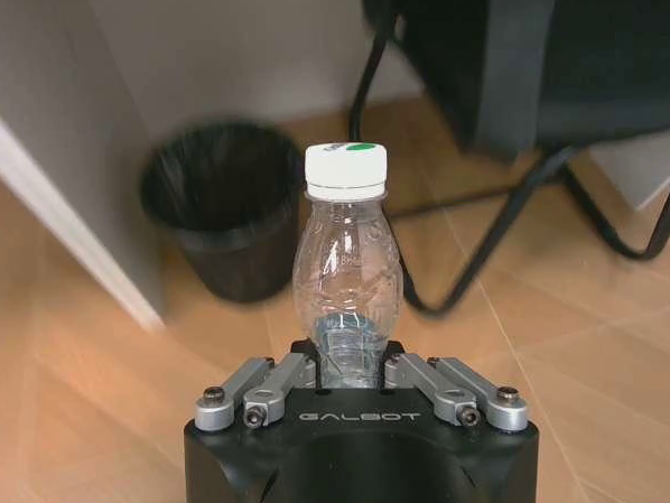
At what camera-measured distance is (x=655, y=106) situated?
0.498m

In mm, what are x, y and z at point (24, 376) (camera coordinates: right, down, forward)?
(-545, 220, 747)

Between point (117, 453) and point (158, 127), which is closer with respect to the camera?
point (117, 453)

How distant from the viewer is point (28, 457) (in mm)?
675

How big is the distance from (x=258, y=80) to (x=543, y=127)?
0.713m

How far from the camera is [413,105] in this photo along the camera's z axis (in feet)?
3.765

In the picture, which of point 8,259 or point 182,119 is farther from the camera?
point 182,119

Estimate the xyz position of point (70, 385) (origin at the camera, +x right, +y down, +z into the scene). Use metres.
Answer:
(-0.457, 0.232, 0.739)

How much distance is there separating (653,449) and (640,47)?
59.5 cm

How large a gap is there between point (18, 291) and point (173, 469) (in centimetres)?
48.9

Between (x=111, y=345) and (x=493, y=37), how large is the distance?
761 millimetres

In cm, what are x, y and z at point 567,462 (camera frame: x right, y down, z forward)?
(35.8, 32.5, 68.0)

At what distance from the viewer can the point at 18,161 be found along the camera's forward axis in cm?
46.7

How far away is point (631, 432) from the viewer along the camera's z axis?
70.8 cm

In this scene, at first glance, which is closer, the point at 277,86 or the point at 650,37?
the point at 650,37

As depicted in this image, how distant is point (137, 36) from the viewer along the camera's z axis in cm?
84.1

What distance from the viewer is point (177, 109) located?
993 mm

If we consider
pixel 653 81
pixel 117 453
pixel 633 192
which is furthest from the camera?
pixel 633 192

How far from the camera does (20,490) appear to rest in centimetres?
65.1

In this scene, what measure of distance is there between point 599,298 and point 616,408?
0.683 feet

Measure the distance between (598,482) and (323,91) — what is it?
95.6cm

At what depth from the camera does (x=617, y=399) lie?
0.735 metres

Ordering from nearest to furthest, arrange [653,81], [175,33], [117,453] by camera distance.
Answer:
[653,81]
[117,453]
[175,33]
